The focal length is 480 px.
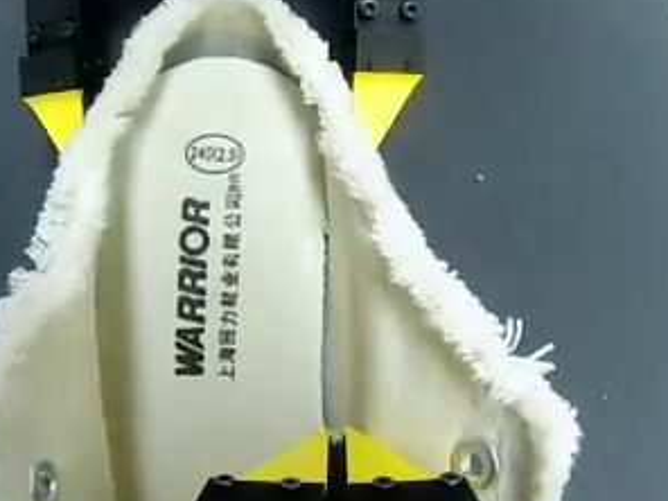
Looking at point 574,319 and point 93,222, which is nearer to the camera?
point 93,222

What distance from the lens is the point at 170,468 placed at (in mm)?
113

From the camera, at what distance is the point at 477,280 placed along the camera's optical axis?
6.72 inches

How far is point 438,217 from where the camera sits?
170 mm

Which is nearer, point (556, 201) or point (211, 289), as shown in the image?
point (211, 289)

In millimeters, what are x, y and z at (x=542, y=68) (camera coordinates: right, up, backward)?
(92, 81, -186)

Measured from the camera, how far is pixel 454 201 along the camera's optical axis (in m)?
0.172

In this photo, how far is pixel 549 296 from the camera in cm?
17.6

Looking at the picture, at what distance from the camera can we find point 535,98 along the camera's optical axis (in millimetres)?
183

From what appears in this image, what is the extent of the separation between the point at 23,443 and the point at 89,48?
4.43 inches

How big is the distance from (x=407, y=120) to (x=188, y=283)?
3.92 inches

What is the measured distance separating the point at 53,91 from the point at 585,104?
0.690 ft

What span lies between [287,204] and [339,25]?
8.6 cm

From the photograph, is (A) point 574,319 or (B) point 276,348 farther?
(A) point 574,319

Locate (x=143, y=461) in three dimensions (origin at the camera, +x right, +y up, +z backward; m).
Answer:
(-0.052, -0.056, -0.112)

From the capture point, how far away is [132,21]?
6.09 inches

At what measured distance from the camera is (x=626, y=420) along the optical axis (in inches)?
7.13

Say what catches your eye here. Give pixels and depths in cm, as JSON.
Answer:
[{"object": "white insole", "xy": [213, 276], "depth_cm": 12.3}]
